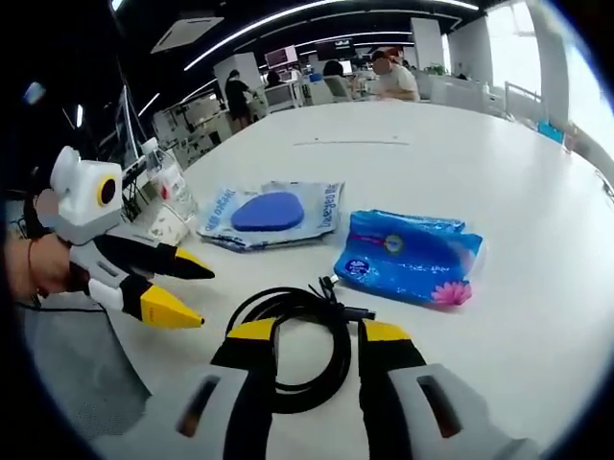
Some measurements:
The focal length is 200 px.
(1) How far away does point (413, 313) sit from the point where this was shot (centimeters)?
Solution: 14.9 centimeters
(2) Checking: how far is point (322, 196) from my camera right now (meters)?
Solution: 0.265 meters
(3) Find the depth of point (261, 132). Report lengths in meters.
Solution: 0.693 meters
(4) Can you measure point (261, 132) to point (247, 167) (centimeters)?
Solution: 33.9 centimeters
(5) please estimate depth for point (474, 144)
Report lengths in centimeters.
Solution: 35.1 centimeters
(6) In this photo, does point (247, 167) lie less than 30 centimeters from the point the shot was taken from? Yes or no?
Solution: No
